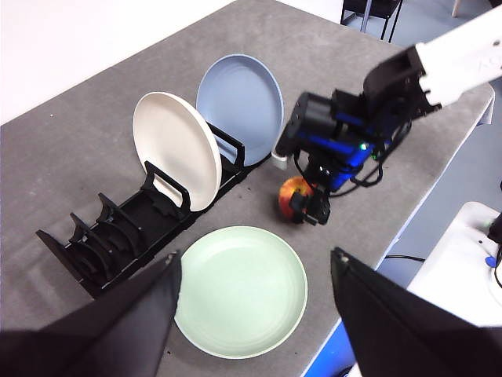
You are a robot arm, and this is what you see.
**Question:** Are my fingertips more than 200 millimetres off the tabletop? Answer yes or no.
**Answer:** yes

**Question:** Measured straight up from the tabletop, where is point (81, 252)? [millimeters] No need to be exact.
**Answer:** approx. 22 millimetres

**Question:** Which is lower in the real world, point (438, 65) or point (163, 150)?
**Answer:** point (163, 150)

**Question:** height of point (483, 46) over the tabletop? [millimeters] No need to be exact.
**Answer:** approx. 331 millimetres

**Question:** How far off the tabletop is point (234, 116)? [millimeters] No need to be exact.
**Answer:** approx. 75 millimetres

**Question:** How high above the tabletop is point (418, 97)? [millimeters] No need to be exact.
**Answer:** approx. 282 millimetres

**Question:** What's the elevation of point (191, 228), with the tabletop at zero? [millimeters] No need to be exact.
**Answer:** approx. 0 millimetres

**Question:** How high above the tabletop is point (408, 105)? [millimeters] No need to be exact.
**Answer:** approx. 271 millimetres

